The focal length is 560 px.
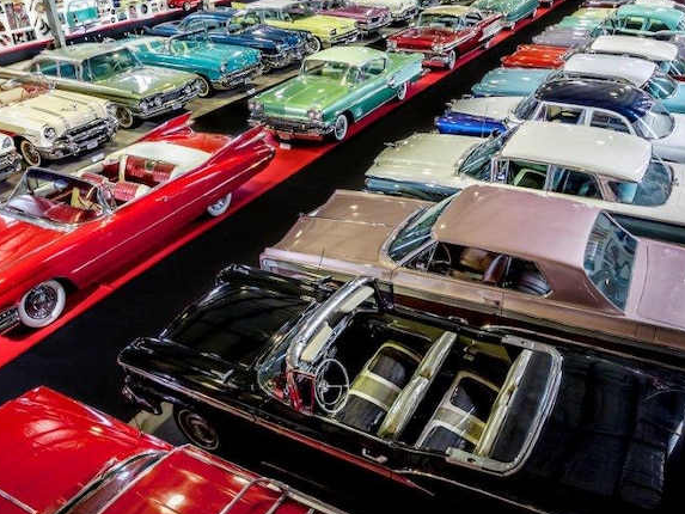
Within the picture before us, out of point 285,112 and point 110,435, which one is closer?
point 110,435

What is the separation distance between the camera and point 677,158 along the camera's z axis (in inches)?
289

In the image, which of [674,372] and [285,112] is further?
[285,112]

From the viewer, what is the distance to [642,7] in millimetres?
13057

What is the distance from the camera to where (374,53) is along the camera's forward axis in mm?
10422

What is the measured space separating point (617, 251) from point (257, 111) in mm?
6436

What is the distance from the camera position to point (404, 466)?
3235mm

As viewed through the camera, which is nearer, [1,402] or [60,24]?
[1,402]

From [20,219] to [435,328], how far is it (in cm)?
455

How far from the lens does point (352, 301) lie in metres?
3.99

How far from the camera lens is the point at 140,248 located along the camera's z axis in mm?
6294

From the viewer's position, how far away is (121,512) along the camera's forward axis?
286 cm

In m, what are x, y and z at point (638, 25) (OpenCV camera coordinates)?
(6.37, -5.03, 12.54)

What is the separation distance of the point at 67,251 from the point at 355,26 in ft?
40.2

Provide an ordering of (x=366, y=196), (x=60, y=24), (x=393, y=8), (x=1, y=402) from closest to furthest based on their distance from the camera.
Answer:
(x=1, y=402)
(x=366, y=196)
(x=60, y=24)
(x=393, y=8)

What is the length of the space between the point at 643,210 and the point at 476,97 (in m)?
4.79

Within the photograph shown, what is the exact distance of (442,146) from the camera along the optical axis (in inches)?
286

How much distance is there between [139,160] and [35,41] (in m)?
10.3

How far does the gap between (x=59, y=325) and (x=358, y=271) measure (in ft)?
10.7

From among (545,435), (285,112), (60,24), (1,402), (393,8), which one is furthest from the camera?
(393,8)

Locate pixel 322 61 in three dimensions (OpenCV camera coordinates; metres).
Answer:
(-0.39, -3.61, 10.11)

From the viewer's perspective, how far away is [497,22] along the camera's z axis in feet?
51.3

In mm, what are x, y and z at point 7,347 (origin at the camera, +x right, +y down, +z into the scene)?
(-3403, 920, 5387)
